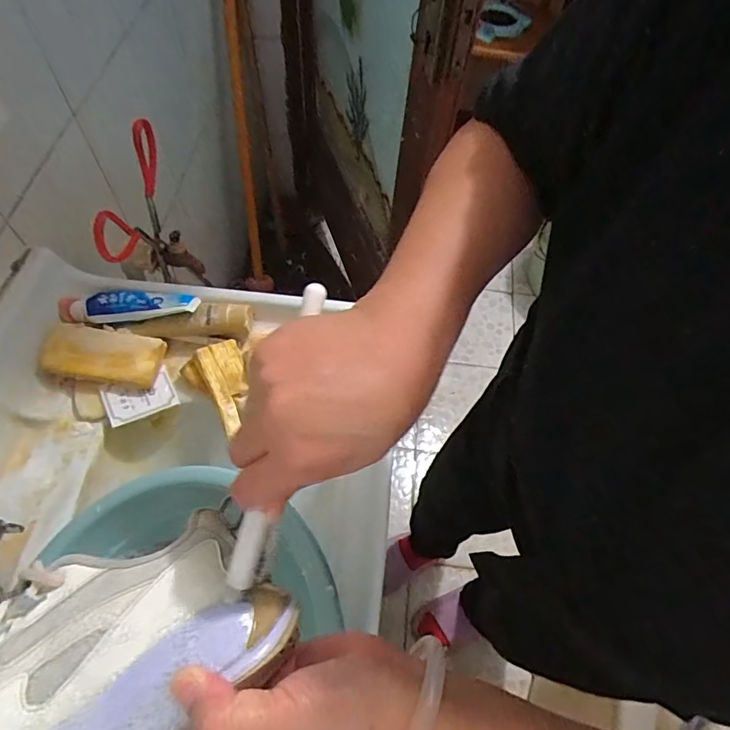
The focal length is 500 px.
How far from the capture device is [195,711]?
0.713ft

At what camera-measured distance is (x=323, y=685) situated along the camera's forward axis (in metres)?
0.236

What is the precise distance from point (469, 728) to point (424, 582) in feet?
3.424

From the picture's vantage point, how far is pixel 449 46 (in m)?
0.638

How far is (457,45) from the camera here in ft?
2.103

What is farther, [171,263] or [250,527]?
[171,263]

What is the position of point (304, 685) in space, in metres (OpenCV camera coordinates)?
(-0.028, 0.151, 0.234)

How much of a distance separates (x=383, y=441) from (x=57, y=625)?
17.9 cm

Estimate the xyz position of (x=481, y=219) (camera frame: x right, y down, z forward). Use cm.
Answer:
(7.6, -9.5, 32.2)

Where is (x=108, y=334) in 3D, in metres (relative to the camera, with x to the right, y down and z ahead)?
(-0.311, -0.037, 0.601)

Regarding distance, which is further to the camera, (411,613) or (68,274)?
(411,613)

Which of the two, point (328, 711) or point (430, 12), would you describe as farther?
point (430, 12)

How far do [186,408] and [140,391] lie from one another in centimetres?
5.8

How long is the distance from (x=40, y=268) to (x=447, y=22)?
585 millimetres

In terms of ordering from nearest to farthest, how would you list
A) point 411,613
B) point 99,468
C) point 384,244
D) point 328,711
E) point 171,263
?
point 328,711, point 99,468, point 171,263, point 384,244, point 411,613

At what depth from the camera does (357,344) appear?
0.242 meters

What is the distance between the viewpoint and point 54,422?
23.02 inches

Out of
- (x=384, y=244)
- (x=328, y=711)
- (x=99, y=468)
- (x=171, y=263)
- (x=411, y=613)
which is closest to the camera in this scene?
(x=328, y=711)

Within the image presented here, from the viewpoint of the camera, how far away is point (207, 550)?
0.885 feet

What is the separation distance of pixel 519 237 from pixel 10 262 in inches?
22.46

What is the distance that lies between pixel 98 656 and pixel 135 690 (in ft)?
0.080

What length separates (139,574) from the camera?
0.829 ft

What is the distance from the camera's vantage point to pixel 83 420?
59.3 centimetres
